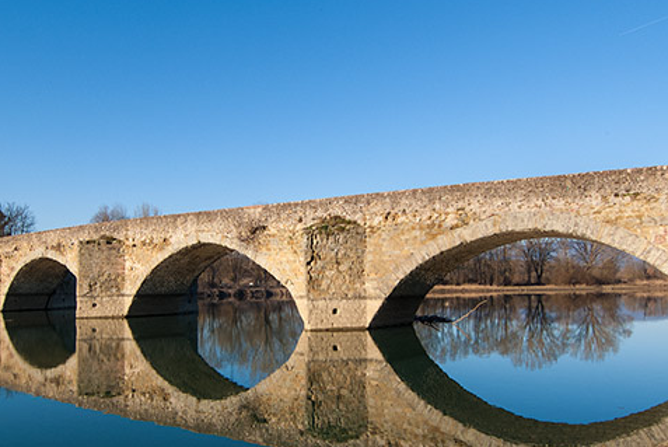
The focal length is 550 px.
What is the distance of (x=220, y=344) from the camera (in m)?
15.7

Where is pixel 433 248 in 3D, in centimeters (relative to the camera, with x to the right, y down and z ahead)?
(245, 66, 1383)

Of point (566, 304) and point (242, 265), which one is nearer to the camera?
point (566, 304)

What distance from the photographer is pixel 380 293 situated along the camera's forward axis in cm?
1482

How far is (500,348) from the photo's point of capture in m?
14.0

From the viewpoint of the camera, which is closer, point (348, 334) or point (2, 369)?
point (2, 369)

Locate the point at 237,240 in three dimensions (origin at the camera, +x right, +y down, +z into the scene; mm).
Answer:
(-3028, 556, 17202)

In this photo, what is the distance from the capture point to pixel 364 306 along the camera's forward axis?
1505 centimetres

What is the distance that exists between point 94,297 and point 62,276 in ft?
27.8

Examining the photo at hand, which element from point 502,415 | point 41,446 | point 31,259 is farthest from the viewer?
point 31,259

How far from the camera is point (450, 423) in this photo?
6560 mm

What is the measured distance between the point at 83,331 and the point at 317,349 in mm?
9749

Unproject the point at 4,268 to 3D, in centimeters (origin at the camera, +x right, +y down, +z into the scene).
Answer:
(-1560, 215, 2550)

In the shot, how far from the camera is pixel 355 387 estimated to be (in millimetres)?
8638

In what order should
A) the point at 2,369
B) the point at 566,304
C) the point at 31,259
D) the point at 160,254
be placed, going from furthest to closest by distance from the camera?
1. the point at 566,304
2. the point at 31,259
3. the point at 160,254
4. the point at 2,369

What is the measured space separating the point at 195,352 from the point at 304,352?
9.44 feet

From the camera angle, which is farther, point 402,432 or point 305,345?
point 305,345

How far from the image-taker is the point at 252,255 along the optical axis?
1678 centimetres

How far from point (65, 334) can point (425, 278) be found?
469 inches

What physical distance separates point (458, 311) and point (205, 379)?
1835 cm

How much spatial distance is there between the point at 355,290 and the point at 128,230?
10.0m

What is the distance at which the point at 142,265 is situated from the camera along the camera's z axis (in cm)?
2003

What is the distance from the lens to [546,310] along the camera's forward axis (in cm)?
2617
